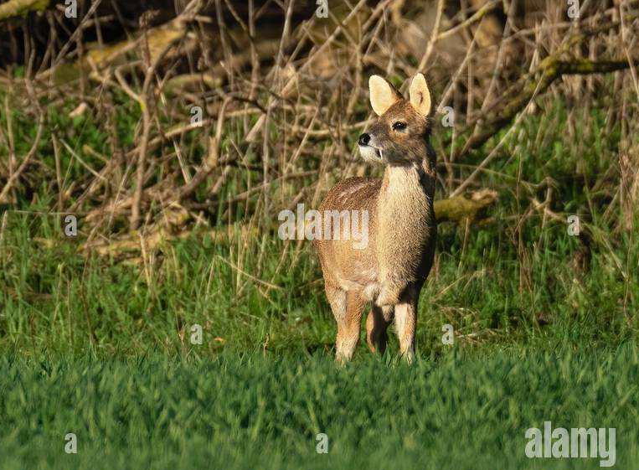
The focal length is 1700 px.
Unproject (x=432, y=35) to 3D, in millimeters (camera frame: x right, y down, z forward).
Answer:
(793, -1397, 11955)

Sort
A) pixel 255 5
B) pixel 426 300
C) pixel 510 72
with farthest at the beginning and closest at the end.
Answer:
pixel 255 5
pixel 510 72
pixel 426 300

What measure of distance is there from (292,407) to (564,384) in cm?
145

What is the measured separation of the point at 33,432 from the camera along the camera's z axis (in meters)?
7.82

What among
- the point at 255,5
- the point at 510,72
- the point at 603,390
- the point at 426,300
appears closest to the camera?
the point at 603,390

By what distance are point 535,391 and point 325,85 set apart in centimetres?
426

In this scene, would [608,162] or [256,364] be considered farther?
[608,162]

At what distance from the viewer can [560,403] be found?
8343 millimetres

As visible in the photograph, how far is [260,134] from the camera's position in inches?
493

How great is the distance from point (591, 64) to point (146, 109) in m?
3.15

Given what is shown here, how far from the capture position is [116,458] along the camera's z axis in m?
7.13

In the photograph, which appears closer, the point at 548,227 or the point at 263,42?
the point at 548,227

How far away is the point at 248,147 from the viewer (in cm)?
1222

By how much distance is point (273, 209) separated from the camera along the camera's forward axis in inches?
458

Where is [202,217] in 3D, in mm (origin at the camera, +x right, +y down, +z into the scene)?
(-816, -122, 11850)

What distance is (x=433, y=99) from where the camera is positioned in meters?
12.9

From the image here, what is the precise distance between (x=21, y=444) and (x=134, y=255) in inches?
163

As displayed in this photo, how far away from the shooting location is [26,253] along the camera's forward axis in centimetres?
1144

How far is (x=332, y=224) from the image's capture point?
9.44 meters

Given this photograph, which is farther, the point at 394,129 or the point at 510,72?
the point at 510,72

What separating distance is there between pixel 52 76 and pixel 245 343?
4.06 m

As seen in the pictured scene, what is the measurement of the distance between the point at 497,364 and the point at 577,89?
4497 millimetres

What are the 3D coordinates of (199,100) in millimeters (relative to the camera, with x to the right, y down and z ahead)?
(-879, -983, 12514)
